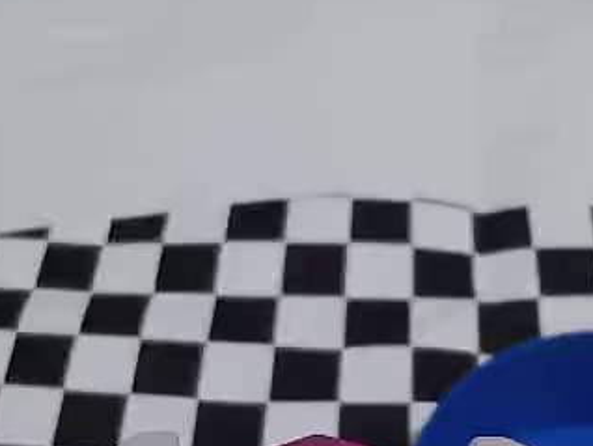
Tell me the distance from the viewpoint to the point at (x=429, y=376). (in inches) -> 11.3 inches
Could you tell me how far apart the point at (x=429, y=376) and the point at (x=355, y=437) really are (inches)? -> 1.2 inches
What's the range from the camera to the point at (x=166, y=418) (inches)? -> 11.1 inches
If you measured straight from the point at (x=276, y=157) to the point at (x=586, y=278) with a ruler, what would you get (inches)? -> 4.5 inches
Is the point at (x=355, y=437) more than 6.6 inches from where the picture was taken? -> yes
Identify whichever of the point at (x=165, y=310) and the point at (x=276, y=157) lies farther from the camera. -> the point at (x=276, y=157)
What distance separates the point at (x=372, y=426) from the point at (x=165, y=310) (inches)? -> 3.0 inches
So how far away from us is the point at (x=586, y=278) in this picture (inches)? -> 12.2 inches
